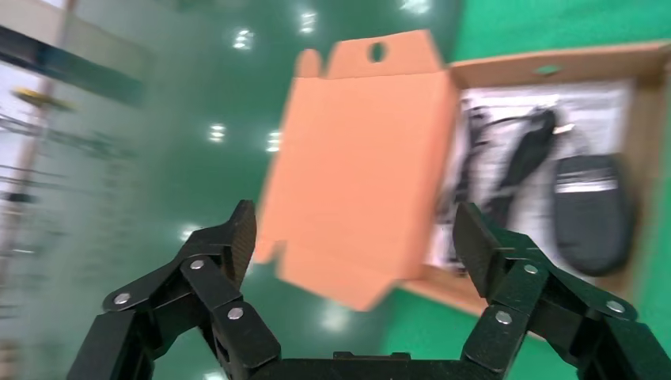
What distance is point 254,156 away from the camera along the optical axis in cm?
61.1

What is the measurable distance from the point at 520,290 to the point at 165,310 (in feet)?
0.341

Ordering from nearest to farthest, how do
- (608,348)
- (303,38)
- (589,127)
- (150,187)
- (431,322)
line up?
(608,348)
(589,127)
(431,322)
(303,38)
(150,187)

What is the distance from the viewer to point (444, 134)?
1.261ft

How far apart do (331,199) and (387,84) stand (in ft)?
0.525

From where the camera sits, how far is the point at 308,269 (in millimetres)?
435

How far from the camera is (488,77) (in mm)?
362

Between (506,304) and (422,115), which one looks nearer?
(506,304)

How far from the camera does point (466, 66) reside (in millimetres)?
360

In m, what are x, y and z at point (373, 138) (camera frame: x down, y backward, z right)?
(-0.069, -0.425, 0.046)

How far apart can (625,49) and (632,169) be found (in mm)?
98

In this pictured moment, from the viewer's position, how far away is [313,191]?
18.38 inches

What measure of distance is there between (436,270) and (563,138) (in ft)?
0.582

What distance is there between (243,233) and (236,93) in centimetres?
61.1

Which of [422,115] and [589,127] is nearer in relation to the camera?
[589,127]

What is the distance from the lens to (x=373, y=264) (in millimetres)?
379

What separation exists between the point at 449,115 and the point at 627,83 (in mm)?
154

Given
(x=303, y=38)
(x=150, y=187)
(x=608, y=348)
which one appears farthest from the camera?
(x=150, y=187)

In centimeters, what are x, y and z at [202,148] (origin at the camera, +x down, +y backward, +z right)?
(-9.7, -73.1, -28.4)

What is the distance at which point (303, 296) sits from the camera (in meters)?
0.488

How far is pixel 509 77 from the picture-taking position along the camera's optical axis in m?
0.352

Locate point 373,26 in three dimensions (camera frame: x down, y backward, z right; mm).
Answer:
(-240, -491, 54)

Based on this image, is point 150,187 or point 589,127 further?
point 150,187
